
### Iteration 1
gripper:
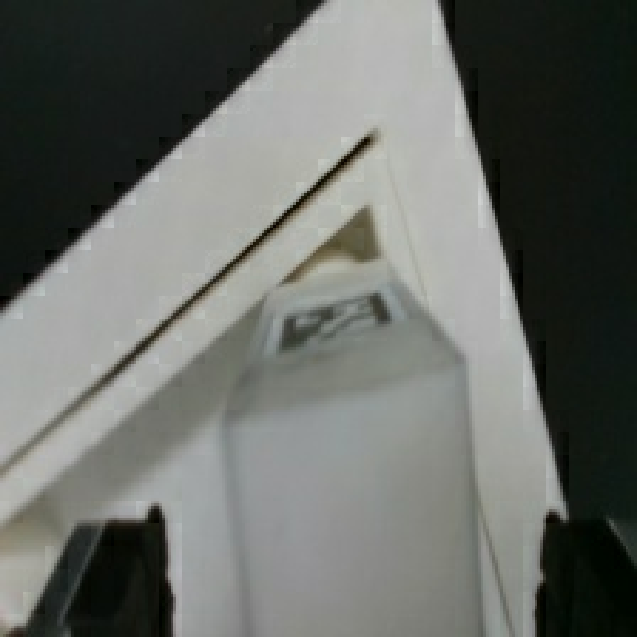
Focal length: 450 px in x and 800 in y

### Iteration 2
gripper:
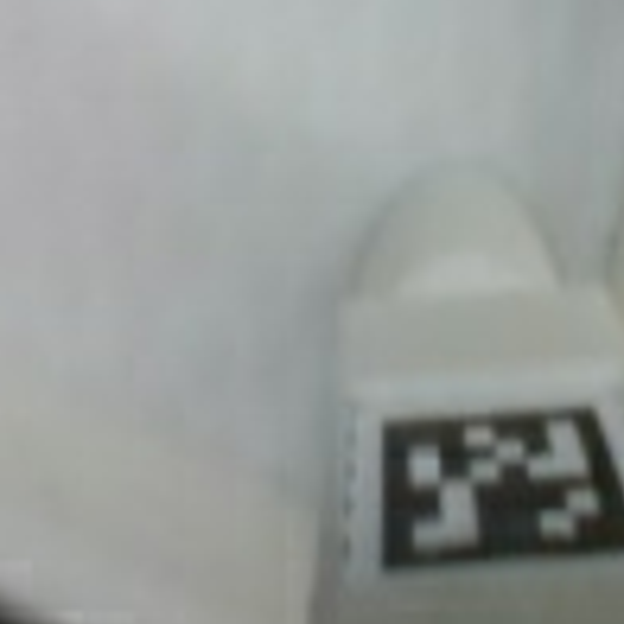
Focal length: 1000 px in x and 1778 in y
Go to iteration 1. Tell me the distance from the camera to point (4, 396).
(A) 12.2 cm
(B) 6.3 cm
A
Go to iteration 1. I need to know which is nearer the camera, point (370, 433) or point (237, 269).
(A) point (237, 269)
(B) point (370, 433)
B
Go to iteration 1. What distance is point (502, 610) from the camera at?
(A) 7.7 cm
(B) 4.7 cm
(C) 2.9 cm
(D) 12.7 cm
D
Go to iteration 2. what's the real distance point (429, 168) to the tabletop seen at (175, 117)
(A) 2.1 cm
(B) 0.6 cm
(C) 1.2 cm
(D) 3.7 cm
D
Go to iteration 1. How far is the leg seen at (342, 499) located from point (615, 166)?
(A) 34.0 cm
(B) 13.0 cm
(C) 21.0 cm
B
